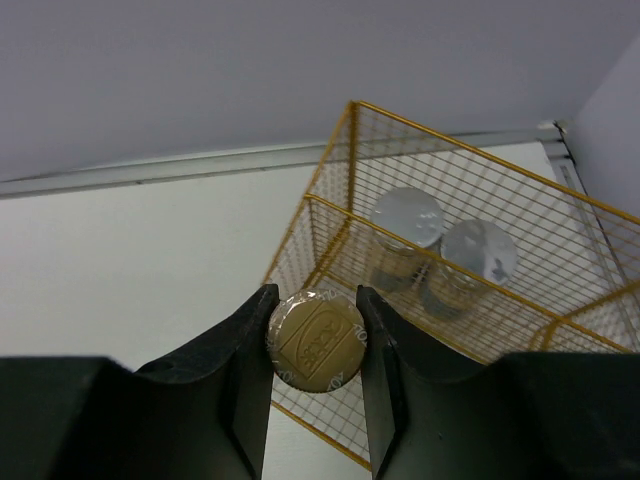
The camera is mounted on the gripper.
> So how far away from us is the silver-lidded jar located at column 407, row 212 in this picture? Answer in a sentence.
It's about 31.4 centimeters away.
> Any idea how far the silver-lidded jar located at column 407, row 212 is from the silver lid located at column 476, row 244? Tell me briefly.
Looks like 5.7 centimeters.
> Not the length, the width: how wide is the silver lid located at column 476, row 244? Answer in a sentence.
It's about 5.4 centimeters across.
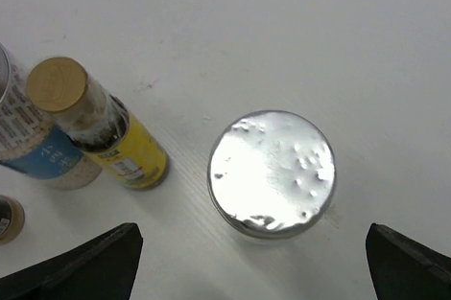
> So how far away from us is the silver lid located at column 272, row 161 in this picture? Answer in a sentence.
It's about 16.5 centimeters away.
